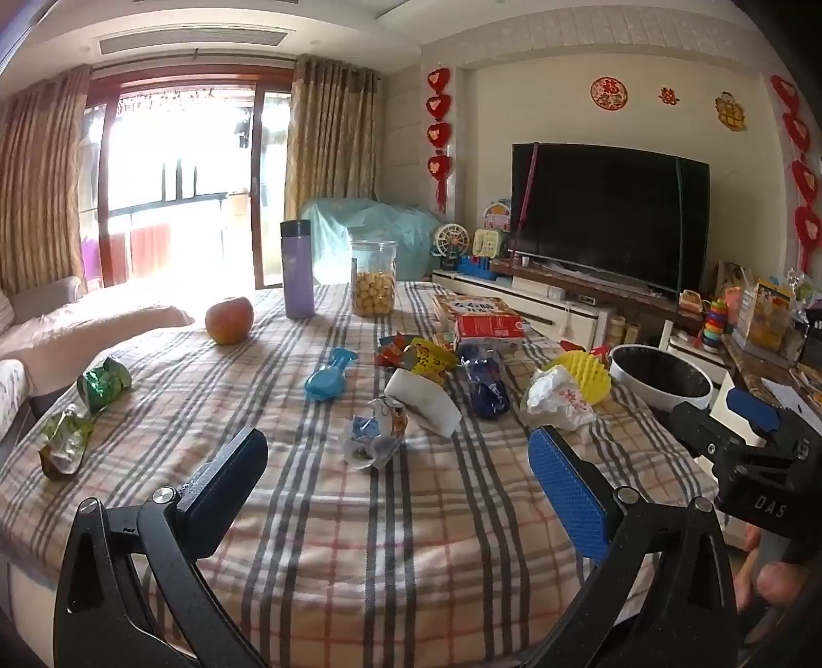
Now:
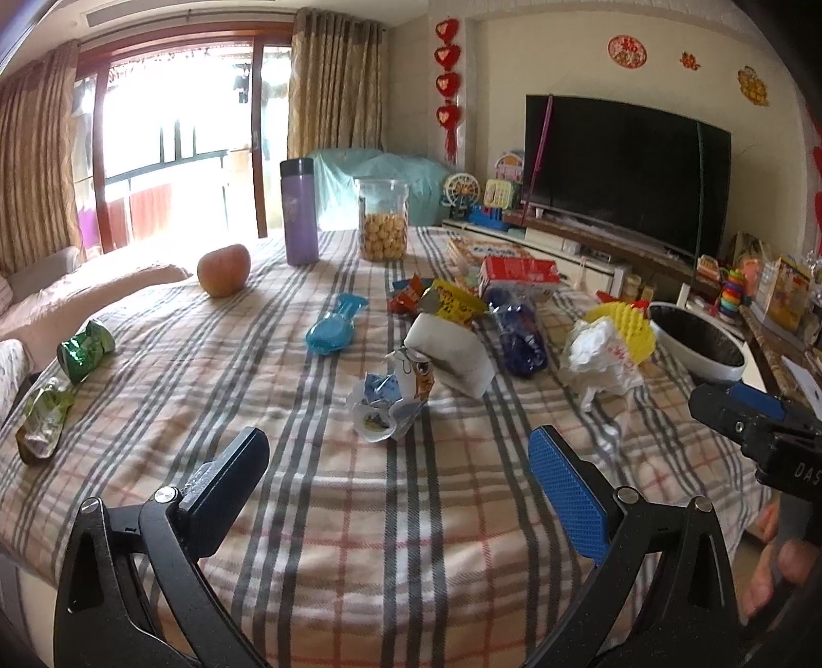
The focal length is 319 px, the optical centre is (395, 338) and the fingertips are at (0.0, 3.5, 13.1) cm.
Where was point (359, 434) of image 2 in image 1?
[348, 464]
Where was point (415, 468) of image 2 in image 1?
[393, 490]
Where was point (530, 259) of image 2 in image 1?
[498, 317]
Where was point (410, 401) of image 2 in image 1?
[387, 437]
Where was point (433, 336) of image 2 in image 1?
[407, 388]
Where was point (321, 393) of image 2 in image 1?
[317, 432]
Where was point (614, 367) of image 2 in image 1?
[564, 407]
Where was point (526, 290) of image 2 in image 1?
[494, 344]
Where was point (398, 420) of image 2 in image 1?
[378, 452]
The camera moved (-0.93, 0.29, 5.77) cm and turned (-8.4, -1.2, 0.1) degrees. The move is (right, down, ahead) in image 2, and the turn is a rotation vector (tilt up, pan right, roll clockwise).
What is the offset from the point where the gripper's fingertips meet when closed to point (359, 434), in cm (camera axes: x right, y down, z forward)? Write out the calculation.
Same point in image 1: (348, 464)
Lens distortion: too large to triangulate
Depth by eye ≈ 19.9 cm
Right of the camera ≈ -2.3 cm
Down from the camera ≈ 6.2 cm
From the fingertips = (right, down, depth) - fingertips = (-2.3, 6.2, 19.9) - (0.0, 3.5, 13.1) = (-2.3, 2.7, 6.8) cm
Would the fingertips close on that exact spot? no
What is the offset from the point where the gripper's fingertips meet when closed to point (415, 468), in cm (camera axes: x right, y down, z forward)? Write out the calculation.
Same point in image 1: (393, 490)
Lens distortion: too large to triangulate
Depth by eye ≈ 19.1 cm
Right of the camera ≈ 1.3 cm
Down from the camera ≈ 8.3 cm
From the fingertips = (right, down, depth) - fingertips = (1.3, 8.3, 19.1) - (0.0, 3.5, 13.1) = (1.3, 4.8, 6.0) cm
Would the fingertips close on that exact spot? no
